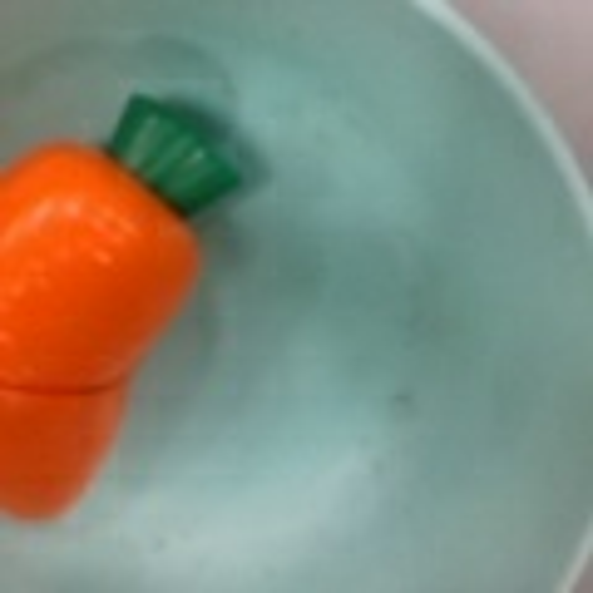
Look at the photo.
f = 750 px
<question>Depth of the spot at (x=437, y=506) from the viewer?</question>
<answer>5.6in</answer>
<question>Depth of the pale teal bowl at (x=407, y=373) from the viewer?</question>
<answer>5.8in</answer>
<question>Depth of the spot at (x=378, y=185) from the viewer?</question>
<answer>5.4in</answer>
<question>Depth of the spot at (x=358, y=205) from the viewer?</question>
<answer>5.5in</answer>
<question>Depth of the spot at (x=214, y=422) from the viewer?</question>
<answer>5.9in</answer>
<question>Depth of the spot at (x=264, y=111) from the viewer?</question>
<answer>5.2in</answer>
